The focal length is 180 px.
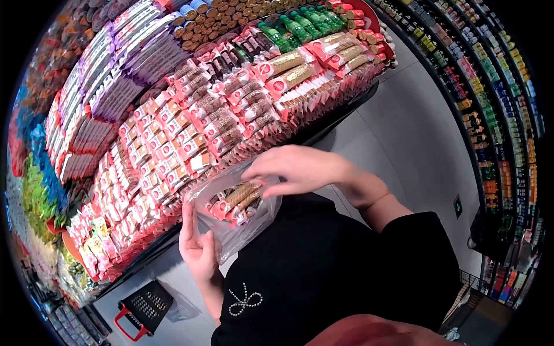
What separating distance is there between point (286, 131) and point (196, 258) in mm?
338

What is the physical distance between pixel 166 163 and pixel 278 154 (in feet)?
0.799

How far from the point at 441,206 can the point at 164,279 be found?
9.838ft

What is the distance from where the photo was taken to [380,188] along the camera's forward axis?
0.310 metres

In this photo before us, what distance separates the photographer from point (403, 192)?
4.366 feet

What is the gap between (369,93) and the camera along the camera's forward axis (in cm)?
67.1

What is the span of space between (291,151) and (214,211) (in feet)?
1.037

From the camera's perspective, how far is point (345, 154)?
4.204 ft

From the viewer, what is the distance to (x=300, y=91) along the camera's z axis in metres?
0.370

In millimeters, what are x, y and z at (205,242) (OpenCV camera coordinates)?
(-107, 103, 236)

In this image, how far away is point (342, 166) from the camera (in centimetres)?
23.4

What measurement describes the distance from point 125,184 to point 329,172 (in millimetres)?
442

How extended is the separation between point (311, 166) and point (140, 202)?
0.387 metres

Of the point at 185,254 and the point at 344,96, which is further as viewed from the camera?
the point at 344,96

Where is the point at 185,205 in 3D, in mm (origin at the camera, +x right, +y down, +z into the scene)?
(-135, 48, 236)

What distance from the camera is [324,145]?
1383 mm

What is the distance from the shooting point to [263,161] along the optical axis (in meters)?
0.239

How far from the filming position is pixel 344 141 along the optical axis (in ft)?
4.351

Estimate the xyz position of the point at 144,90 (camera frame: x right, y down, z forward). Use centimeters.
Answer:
(-31.4, -19.7, 30.1)
